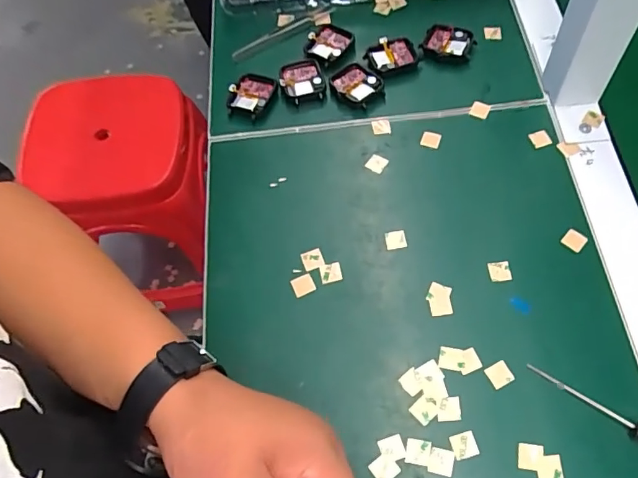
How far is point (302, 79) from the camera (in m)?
0.439
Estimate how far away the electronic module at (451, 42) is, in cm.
45.7
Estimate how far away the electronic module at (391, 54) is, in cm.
45.2
